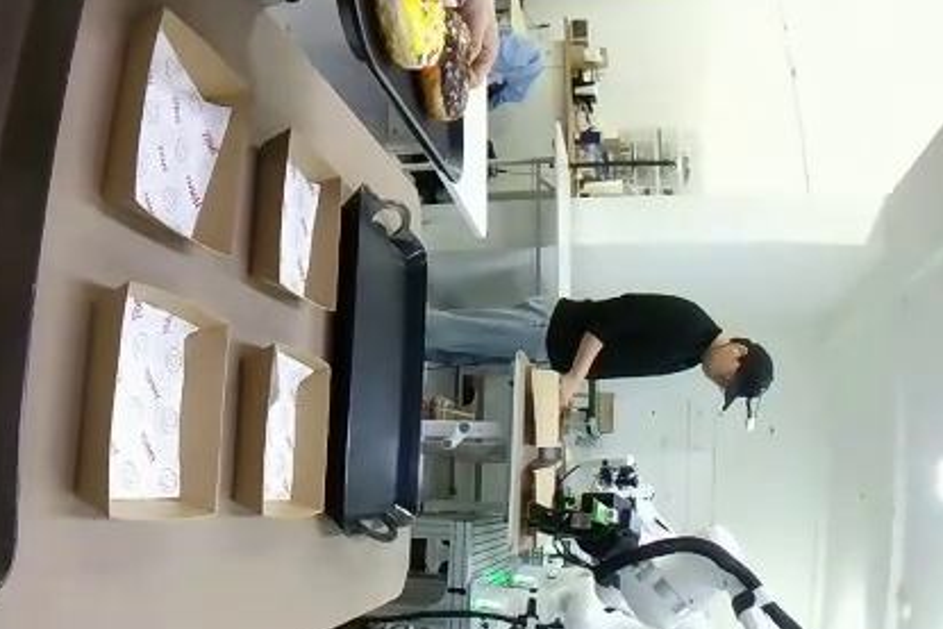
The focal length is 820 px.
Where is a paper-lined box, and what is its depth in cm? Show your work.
Pixel: (148, 462)
Edge pixels: (145, 518), (162, 292)
Apparent size = √((162 - 145)² + (518 - 292)²) = 227 px
True size ≈ 15.5 cm
Distance from the camera = focal length · true size / apparent size = 820 · 15.5 / 227 = 56.0 cm
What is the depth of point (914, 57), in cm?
384.8
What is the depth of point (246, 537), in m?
0.70
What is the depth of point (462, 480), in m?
2.78
